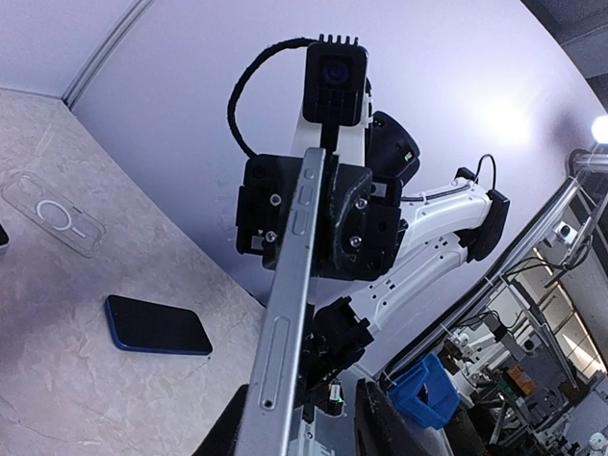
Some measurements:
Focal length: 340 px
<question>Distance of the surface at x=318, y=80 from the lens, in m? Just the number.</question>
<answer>0.182</answer>
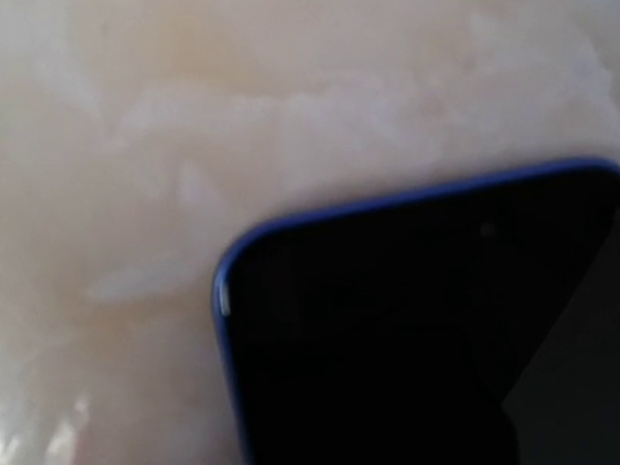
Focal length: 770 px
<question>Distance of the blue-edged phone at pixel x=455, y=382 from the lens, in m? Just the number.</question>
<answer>0.118</answer>
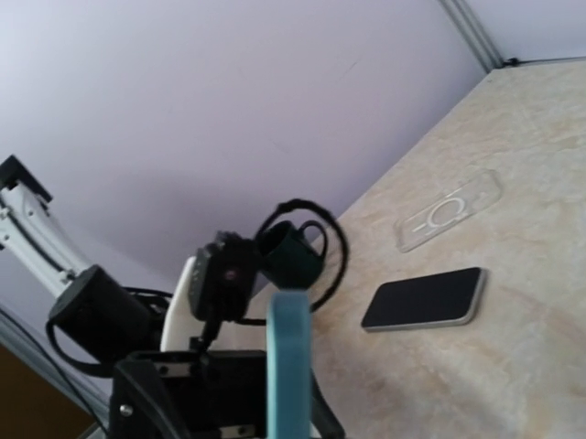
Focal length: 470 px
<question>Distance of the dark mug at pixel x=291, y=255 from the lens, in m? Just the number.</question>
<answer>0.675</answer>
